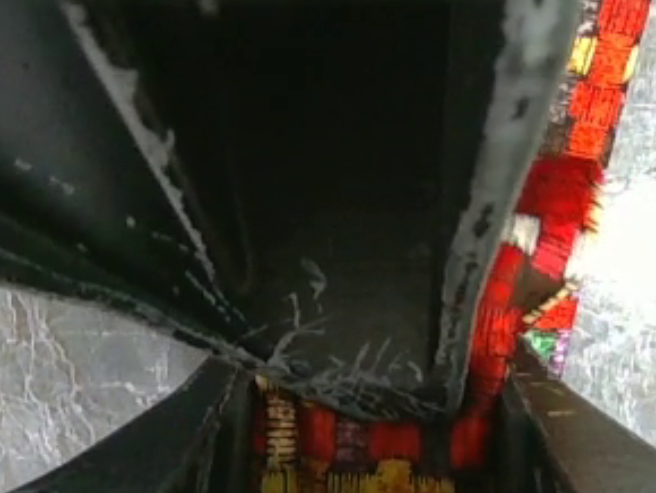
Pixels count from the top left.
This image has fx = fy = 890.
1. How far is the surface at 154,342 from me, looking through this camera? Roughly is fine.
Looks like 6 inches.
2. How far is the surface at 627,166 from me, looking through this camera? Roughly is fine.
Looks like 6 inches.
3. How far is the surface at 107,272 from me, looking through this camera? Roughly is fine.
Looks like 3 inches.
4. How far is the surface at 102,396 from me, looking through this camera? Roughly is fine.
Looks like 7 inches.
5. How far is the surface at 376,274 from me, looking through this camera? Roughly is fine.
Looks like 3 inches.
